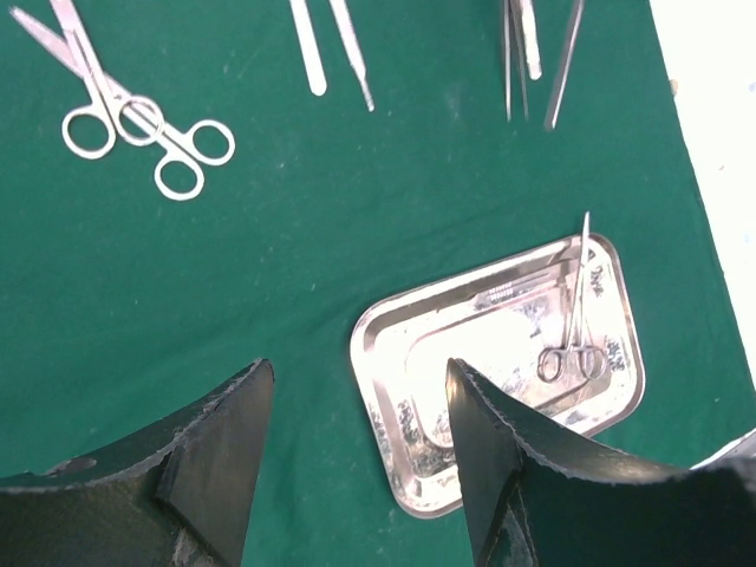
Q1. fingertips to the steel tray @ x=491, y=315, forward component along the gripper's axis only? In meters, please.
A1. 0.142 m

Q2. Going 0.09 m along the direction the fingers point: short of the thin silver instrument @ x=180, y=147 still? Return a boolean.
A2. True

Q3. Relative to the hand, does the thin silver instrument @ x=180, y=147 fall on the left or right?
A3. Left

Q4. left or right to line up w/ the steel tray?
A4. Right

